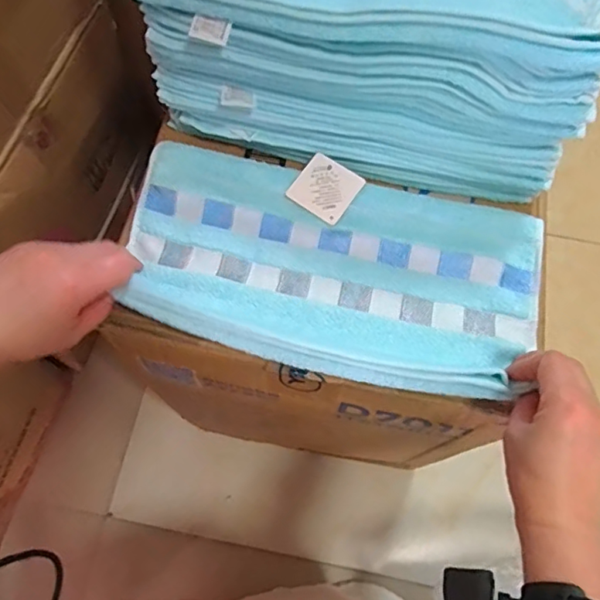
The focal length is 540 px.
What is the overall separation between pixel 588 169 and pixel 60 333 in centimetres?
94.6

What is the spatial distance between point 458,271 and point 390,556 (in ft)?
1.734

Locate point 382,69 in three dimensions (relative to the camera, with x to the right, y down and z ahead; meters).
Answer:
(0.058, -0.163, 0.382)

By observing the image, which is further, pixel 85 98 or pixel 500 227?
pixel 85 98

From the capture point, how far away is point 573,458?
0.317 metres

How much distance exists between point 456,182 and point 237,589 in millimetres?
611

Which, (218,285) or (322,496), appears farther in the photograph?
(322,496)

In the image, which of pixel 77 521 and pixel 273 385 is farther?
pixel 77 521

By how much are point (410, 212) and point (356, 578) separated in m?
0.550

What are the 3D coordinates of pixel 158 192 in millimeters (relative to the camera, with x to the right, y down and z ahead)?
(-117, -90, 449)

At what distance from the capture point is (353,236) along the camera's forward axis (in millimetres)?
439

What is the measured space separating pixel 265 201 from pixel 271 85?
90mm

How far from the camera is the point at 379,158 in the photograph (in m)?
0.469

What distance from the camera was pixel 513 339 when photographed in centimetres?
41.7

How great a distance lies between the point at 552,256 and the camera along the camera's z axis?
930 millimetres

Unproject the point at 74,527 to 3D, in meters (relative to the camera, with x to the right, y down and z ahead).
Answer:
(-0.323, 0.326, 0.773)

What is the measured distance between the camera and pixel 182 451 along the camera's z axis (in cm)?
81.9

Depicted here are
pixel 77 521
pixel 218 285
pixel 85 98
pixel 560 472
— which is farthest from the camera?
pixel 77 521

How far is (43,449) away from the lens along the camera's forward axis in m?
0.816

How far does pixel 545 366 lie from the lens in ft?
1.154

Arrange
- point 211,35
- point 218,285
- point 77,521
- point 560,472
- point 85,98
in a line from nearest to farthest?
point 560,472 → point 211,35 → point 218,285 → point 85,98 → point 77,521

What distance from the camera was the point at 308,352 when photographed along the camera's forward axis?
0.393 meters

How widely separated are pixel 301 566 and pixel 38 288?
1.930ft
